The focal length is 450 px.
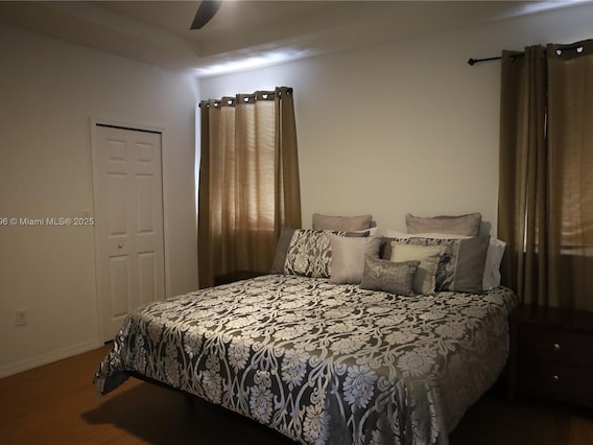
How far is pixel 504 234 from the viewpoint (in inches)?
118

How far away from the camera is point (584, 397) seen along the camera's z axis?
2453mm

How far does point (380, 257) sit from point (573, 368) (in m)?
1.30

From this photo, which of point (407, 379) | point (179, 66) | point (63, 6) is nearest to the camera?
point (407, 379)

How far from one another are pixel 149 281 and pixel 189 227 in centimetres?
71

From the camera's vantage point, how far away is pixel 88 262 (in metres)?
3.73

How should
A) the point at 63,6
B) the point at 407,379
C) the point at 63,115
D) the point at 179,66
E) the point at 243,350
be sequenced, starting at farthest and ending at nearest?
the point at 179,66 → the point at 63,115 → the point at 63,6 → the point at 243,350 → the point at 407,379

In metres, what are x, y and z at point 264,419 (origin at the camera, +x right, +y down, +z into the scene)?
(-0.14, 0.84, 1.91)

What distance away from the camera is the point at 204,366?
2.14 metres

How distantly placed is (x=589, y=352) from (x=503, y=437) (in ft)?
2.17

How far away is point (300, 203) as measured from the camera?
13.5 feet

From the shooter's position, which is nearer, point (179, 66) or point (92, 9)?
point (92, 9)

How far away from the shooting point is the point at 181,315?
2407 millimetres

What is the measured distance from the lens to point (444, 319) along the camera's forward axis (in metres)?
2.23

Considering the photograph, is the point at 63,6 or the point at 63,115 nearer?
the point at 63,6

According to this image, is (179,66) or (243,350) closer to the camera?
(243,350)

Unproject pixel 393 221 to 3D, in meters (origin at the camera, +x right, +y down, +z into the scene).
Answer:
(0.78, 0.00, 3.61)

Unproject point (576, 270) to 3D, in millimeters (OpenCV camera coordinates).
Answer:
(1737, 294, 2774)

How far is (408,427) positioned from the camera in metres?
1.57

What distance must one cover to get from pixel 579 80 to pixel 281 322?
232cm

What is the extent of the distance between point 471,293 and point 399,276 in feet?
1.48

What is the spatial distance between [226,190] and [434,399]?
3.29 meters

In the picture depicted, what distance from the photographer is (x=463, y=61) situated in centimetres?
325
